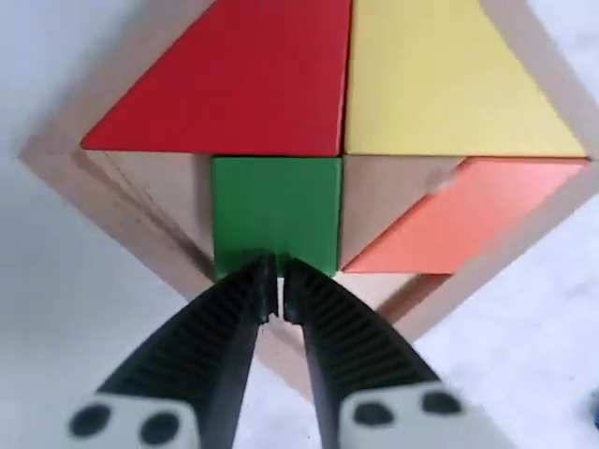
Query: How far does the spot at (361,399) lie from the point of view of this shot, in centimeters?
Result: It's 7.8 cm away.
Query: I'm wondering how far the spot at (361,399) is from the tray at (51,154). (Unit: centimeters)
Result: The distance is about 10.9 cm.
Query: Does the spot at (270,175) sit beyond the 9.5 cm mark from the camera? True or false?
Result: True
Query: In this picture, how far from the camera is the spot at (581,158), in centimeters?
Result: 13.0 cm, roughly.
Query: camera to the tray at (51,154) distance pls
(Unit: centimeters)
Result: The depth is 12.5 cm.
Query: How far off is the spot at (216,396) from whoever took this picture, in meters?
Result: Looks like 0.083 m.
